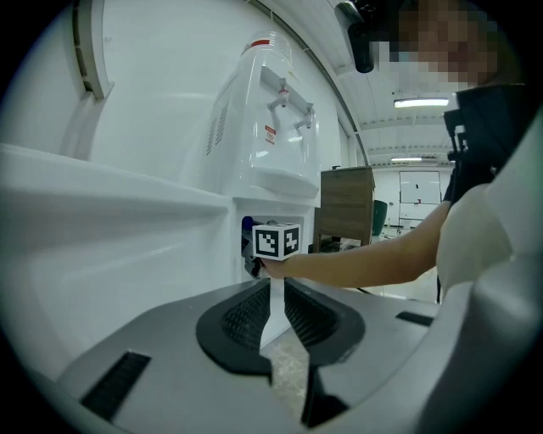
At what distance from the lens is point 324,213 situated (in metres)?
1.104

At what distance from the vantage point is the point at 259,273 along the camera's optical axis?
0.292m

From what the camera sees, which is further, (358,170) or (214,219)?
(358,170)

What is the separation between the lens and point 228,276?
19.9cm

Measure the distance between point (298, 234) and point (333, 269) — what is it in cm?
10.0

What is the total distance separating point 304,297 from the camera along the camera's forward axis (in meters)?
0.076

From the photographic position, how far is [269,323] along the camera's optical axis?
0.303 m

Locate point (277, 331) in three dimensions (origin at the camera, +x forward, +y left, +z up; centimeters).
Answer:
(29.1, -0.9, -33.4)

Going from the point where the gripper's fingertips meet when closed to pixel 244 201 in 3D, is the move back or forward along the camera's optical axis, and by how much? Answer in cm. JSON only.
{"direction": "forward", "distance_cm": 11.2}

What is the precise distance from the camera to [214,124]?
12.95 inches

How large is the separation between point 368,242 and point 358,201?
32.7 centimetres

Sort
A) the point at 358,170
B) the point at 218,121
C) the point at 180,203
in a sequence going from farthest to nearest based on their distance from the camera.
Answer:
1. the point at 358,170
2. the point at 218,121
3. the point at 180,203

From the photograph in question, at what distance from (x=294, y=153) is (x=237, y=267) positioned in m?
0.331

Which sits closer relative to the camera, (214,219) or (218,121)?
(214,219)

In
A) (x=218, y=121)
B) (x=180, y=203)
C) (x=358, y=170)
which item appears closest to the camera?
(x=180, y=203)

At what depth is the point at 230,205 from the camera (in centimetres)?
19.5

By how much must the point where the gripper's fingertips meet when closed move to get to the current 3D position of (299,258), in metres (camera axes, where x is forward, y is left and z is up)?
(0.138, -0.045, -0.033)

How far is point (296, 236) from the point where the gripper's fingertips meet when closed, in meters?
0.158

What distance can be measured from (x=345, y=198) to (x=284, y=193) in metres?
0.911

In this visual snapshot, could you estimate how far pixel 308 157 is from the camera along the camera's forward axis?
380 millimetres

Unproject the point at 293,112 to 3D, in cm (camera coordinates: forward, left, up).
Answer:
(33.9, -6.1, 32.6)

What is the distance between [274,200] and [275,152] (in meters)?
0.130

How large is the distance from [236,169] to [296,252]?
0.202 metres

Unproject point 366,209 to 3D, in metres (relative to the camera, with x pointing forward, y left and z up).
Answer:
(0.865, -0.712, 0.042)

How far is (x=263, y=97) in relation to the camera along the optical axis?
0.254 m

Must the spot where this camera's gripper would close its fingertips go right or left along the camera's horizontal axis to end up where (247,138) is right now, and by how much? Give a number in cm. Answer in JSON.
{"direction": "left", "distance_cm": 5.6}
